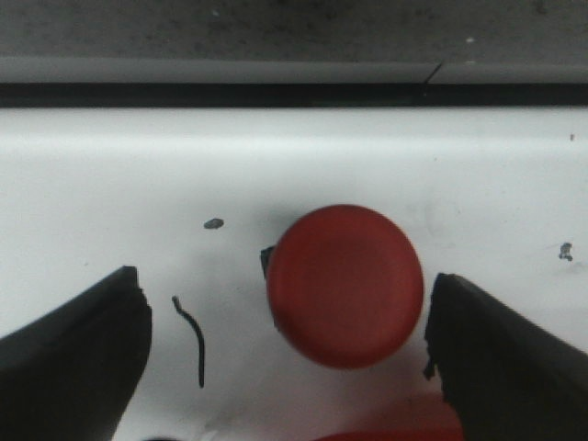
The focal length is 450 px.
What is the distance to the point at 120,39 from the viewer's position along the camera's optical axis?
0.13 metres

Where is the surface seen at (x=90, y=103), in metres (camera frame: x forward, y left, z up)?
(0.191, 0.086, 0.041)

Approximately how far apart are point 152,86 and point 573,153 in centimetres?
18.6

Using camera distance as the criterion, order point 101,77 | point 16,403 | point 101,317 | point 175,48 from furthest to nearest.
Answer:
point 101,77 → point 175,48 → point 101,317 → point 16,403

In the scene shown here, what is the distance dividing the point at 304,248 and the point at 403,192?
91mm

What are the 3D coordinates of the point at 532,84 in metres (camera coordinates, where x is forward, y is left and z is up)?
(0.200, -0.105, 0.051)

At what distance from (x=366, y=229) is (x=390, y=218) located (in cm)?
7.7

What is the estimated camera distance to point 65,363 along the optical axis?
0.07m

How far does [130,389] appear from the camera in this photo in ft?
0.31

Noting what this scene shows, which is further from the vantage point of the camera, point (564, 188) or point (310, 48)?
point (564, 188)

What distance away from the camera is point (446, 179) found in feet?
0.64

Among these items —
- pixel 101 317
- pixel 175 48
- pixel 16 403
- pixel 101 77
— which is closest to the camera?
pixel 16 403

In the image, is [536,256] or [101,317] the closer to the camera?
[101,317]

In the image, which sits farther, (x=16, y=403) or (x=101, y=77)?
(x=101, y=77)

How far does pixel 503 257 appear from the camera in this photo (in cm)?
19.0

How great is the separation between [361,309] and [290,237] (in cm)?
2.5

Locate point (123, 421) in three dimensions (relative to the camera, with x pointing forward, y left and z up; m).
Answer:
(0.168, 0.063, -0.082)

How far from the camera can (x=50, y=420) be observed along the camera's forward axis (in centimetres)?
7.0

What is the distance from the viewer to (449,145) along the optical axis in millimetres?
198

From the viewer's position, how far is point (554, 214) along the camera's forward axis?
195 mm

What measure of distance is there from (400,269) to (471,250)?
90 millimetres

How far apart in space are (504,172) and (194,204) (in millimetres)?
134

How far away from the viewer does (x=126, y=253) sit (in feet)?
0.59
